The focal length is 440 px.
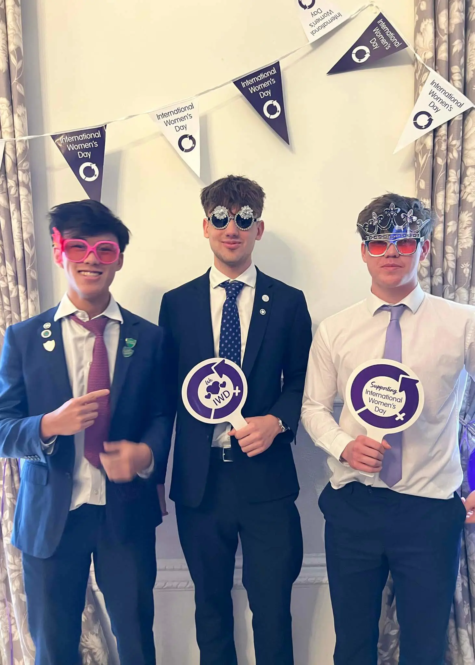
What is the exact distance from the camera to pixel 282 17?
180 cm

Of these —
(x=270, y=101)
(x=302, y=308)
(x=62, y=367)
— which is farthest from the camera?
(x=270, y=101)

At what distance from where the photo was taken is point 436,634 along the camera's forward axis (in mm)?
1310

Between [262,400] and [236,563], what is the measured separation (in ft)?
2.89

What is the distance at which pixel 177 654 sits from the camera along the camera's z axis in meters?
1.87

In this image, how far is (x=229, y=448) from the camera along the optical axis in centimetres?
142

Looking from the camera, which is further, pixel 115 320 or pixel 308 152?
pixel 308 152

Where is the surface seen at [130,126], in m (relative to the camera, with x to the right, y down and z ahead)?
(-0.44, -0.85, 1.84)

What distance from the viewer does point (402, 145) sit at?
1.71m

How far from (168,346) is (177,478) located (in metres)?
0.43

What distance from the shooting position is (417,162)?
1778 millimetres

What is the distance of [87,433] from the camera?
1297 mm

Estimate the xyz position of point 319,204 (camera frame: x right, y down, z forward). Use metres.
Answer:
(0.34, -0.54, 1.86)

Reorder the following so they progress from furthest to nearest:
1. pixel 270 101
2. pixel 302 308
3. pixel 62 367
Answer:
1. pixel 270 101
2. pixel 302 308
3. pixel 62 367

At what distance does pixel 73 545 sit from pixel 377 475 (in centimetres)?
93

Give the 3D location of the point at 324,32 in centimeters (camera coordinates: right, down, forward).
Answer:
(35, -120, 177)

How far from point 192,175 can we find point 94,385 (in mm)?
1016

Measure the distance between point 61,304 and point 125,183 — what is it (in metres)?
0.75

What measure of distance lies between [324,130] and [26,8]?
130 centimetres

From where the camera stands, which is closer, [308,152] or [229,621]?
[229,621]

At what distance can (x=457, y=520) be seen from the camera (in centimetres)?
134

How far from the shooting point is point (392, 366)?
1253mm

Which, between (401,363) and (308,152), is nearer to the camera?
(401,363)
